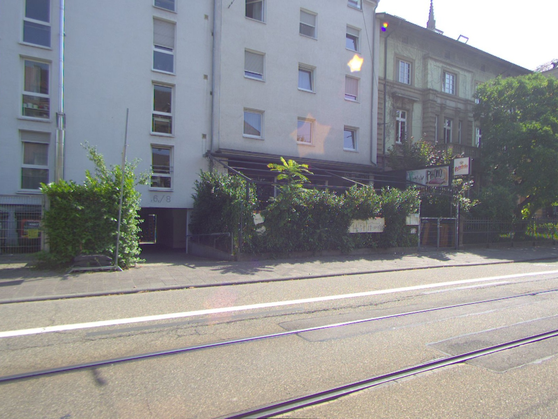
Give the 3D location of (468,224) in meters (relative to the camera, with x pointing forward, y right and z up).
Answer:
(18.56, 10.25, -0.79)

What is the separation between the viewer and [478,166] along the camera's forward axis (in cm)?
2025

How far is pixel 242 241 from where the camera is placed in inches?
447

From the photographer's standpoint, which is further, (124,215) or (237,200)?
(237,200)

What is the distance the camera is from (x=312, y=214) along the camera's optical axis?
40.2ft

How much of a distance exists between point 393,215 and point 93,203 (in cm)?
1063

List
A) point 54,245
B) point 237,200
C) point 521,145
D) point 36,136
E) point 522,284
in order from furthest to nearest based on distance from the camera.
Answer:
point 521,145
point 36,136
point 237,200
point 54,245
point 522,284

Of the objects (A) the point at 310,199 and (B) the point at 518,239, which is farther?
(B) the point at 518,239

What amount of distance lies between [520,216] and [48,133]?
26.6 meters

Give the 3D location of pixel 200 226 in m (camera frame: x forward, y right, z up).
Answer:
(14.22, -3.26, -0.65)

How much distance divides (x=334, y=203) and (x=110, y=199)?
7.37 metres

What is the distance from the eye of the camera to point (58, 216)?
8605 millimetres

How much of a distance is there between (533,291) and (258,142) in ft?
43.6

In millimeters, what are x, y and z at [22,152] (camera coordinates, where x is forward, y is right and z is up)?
(13306, -9878, 2097)

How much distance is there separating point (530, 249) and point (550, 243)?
172 inches

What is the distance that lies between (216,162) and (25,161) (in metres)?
7.52

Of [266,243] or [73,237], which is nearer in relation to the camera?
[73,237]

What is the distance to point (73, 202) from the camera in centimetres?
869

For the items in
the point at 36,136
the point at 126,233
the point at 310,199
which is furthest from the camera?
the point at 36,136

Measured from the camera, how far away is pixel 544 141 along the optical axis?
17463mm

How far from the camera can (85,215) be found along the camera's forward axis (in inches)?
349

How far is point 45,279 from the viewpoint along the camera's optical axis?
767 cm

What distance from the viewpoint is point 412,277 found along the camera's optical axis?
8.68 m
